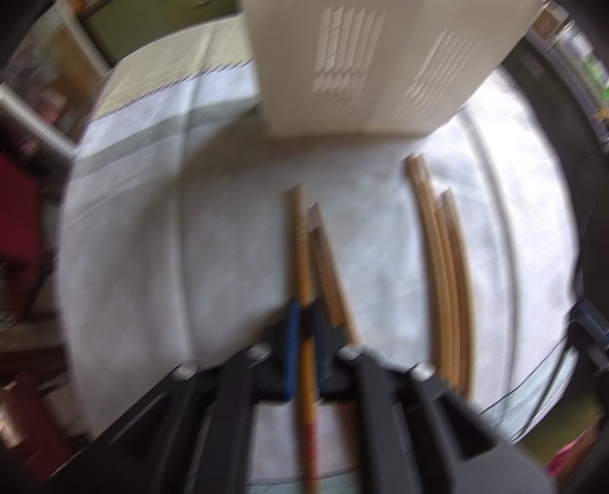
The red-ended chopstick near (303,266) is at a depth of 13 cm.
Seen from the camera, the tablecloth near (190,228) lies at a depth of 13 cm.
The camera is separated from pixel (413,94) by 10 cm.
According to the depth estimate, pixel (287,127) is 13 cm from the camera.
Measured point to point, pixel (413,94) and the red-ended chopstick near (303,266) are 12 cm apart.
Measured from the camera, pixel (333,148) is 14 cm away.
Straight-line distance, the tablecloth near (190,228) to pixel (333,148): 11 cm.
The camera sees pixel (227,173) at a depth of 14 cm.
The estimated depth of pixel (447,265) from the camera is 13 cm.
